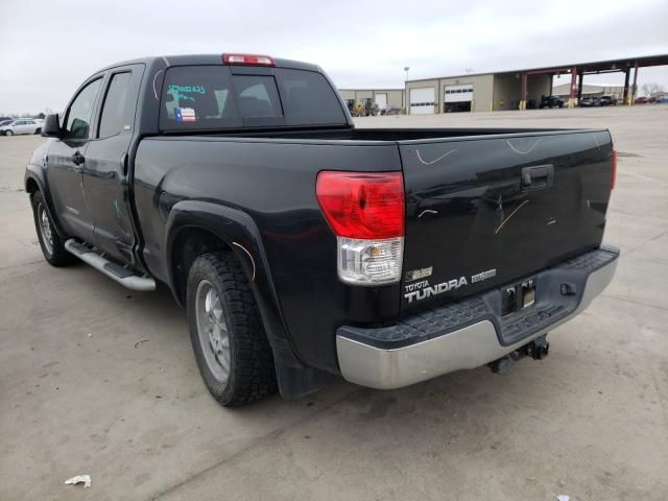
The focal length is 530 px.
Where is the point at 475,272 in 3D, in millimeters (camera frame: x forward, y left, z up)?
(2428, -642, -102)

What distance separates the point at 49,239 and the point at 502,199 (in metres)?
5.20

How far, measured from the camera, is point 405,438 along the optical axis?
2.71 meters

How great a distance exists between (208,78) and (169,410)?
2.32 m

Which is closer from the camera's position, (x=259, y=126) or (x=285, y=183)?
(x=285, y=183)

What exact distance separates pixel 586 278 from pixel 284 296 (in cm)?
164

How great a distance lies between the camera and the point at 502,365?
261 cm

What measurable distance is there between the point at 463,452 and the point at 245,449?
1072 millimetres

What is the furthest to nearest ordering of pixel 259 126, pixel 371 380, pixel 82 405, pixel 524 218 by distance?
pixel 259 126
pixel 82 405
pixel 524 218
pixel 371 380

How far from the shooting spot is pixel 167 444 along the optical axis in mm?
2725

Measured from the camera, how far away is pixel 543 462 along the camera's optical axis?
2.49 metres

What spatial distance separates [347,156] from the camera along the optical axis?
2049mm

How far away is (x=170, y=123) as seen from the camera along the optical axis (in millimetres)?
3643

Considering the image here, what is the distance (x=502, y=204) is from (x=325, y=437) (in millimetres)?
1463

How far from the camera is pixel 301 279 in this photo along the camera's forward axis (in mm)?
2227

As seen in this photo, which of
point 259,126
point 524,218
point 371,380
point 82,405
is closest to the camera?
point 371,380

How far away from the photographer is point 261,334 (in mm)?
2740

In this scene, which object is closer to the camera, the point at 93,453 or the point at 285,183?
the point at 285,183

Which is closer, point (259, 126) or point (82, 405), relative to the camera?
point (82, 405)

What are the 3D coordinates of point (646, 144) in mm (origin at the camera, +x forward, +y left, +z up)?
(17984, -10509, 3561)

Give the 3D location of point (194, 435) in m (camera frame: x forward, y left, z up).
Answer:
(2.79, 0.73, -0.97)

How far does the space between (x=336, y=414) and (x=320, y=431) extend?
18cm

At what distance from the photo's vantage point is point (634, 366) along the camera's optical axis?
3.34 metres
